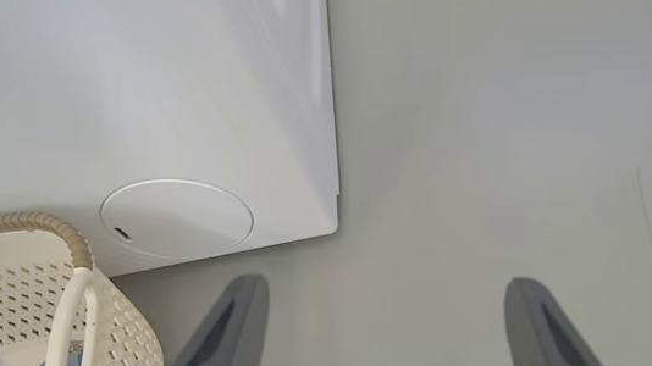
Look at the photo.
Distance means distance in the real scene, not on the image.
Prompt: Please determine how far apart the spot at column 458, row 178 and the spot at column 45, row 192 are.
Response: 299mm

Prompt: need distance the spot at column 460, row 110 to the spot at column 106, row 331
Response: 325mm

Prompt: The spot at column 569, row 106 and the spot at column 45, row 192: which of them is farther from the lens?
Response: The spot at column 569, row 106

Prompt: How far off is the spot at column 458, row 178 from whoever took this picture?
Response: 472mm

